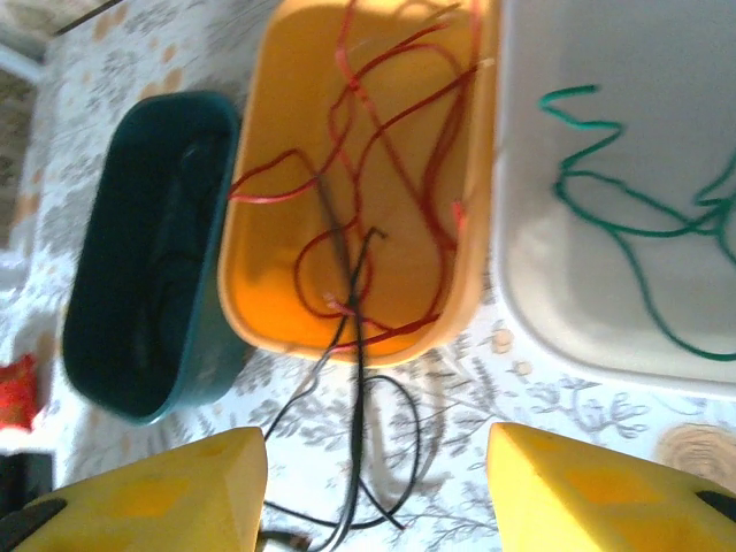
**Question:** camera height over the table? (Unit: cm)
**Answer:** 25.9 cm.

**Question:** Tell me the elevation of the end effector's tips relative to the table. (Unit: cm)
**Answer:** 17.3 cm.

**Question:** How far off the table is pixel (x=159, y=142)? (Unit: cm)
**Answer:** 3.5 cm.

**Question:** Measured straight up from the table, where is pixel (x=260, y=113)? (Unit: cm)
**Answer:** 6.0 cm.

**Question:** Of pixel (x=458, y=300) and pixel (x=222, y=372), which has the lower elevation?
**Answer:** Pixel (x=222, y=372).

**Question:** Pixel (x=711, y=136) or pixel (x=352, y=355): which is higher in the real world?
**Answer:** Pixel (x=352, y=355).

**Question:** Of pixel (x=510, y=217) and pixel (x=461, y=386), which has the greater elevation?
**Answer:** Pixel (x=510, y=217).

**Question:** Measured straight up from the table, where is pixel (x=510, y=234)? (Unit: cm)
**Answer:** 6.2 cm.

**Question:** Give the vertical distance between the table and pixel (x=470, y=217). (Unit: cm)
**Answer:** 6.5 cm.

